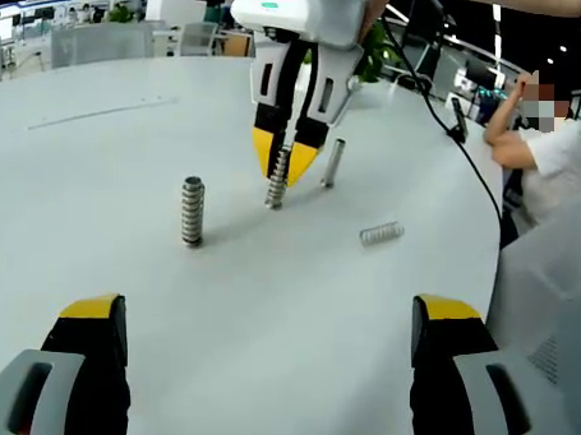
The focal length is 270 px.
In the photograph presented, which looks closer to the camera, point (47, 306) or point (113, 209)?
point (47, 306)

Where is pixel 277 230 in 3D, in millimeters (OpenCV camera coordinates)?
(-11, 11, 235)

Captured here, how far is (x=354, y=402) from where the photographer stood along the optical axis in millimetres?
130

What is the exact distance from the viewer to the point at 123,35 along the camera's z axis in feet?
2.382

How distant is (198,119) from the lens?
393 millimetres

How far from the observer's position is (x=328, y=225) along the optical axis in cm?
25.7

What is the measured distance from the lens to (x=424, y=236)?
0.276 meters

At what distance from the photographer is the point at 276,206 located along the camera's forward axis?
0.849ft

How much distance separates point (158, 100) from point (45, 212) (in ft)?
1.145

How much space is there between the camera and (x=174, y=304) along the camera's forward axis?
0.510 feet

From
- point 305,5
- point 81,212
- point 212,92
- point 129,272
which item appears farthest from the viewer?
point 212,92

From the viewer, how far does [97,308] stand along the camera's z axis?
3.10 inches

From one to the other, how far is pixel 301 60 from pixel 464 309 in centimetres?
20.9

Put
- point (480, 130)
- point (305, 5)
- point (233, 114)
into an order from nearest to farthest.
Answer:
point (305, 5)
point (233, 114)
point (480, 130)

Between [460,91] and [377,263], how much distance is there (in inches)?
223.54

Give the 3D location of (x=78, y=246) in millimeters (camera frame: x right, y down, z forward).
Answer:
(-160, 28, 160)

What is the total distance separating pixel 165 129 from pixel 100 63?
0.748 m

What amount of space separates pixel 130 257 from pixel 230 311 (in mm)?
84

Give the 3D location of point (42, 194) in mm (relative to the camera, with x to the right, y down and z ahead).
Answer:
(-242, -13, 182)

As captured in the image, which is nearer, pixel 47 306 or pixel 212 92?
pixel 47 306

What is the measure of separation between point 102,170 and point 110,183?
0.030 metres

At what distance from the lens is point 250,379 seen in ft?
0.432

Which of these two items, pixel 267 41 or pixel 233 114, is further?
pixel 233 114
